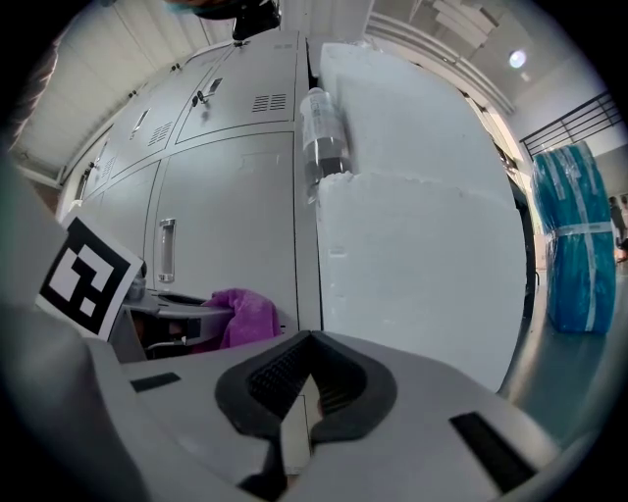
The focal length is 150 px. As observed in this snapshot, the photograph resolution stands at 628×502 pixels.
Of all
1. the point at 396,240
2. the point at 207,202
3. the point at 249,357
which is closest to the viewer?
the point at 249,357

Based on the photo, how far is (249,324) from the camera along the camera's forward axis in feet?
0.44

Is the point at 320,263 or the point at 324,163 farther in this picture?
the point at 320,263

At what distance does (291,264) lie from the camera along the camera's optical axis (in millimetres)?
197

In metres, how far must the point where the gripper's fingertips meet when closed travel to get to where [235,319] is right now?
0.08

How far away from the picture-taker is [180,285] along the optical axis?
7.23 inches

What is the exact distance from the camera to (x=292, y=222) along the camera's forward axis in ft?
0.66

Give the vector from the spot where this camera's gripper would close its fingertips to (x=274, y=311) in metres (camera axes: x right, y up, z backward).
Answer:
(-0.037, -0.009, -0.046)

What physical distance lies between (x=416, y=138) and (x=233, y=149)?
0.953 ft

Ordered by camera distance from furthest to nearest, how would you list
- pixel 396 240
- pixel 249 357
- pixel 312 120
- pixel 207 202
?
1. pixel 207 202
2. pixel 312 120
3. pixel 396 240
4. pixel 249 357

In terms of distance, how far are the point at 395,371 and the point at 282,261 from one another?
0.17 metres

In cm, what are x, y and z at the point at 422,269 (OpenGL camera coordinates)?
(11.2, -1.5, -13.4)

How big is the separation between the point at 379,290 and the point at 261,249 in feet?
0.50

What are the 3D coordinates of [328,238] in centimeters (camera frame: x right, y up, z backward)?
(1.2, 1.4, -12.8)

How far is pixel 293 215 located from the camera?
0.665 feet

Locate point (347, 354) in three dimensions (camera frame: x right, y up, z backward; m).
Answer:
(0.018, -0.053, -0.069)

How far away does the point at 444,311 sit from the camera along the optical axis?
0.443 feet

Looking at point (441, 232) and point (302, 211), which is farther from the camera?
point (302, 211)

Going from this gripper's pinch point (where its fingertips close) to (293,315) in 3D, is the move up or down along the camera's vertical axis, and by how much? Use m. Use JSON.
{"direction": "down", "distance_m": 0.031}

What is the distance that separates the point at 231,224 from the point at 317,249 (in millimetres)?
129

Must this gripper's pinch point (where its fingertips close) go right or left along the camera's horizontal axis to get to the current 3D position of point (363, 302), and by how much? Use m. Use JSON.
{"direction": "right", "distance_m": 0.051}

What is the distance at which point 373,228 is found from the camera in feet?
0.42

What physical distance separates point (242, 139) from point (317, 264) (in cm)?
24.6

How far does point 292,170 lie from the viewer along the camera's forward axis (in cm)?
20.5

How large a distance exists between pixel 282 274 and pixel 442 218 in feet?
0.69

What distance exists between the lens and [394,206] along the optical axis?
0.434 ft

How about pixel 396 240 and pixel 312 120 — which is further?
pixel 312 120
